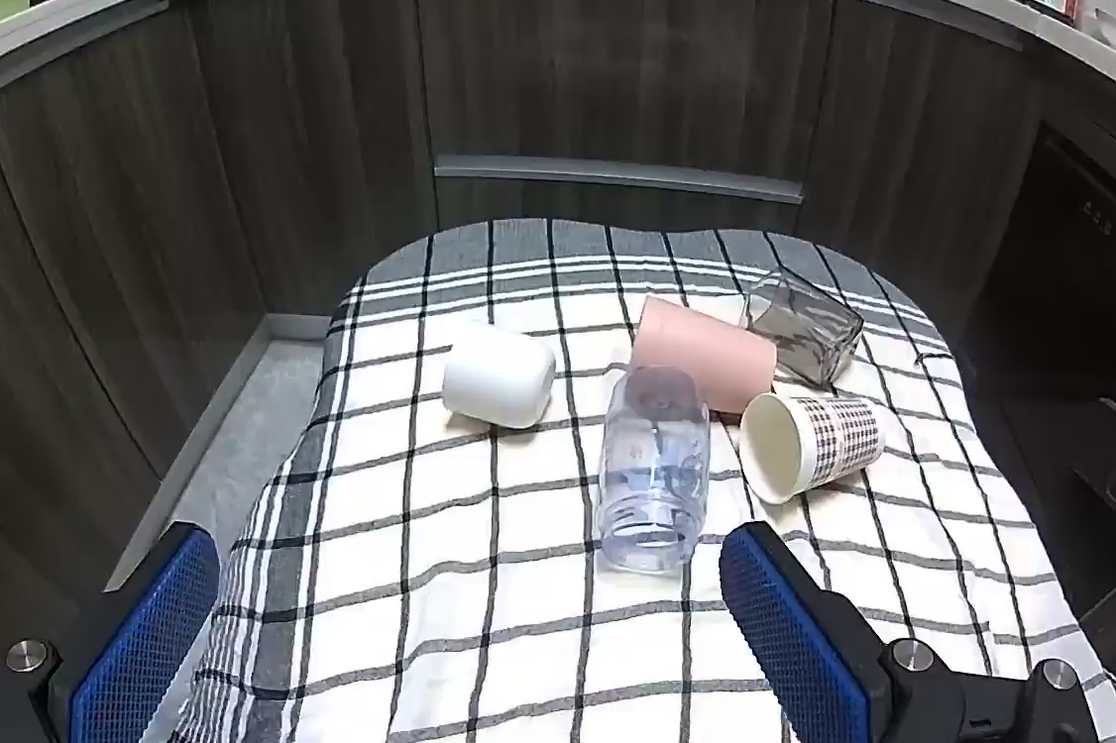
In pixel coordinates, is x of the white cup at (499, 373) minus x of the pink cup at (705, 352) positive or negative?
negative
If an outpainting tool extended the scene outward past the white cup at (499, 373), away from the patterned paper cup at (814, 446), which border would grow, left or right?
left
